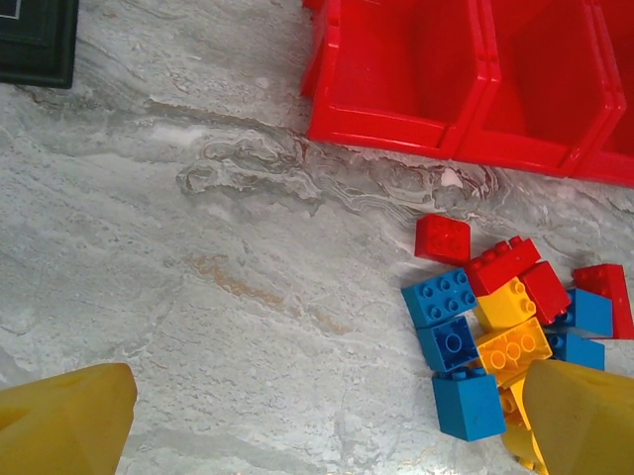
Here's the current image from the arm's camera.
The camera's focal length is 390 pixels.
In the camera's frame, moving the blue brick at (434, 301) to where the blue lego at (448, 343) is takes 0.01 m right, 0.03 m down and 0.00 m forward.
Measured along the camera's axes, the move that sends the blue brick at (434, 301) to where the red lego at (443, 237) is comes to 0.01 m right, 0.05 m up and 0.02 m forward.
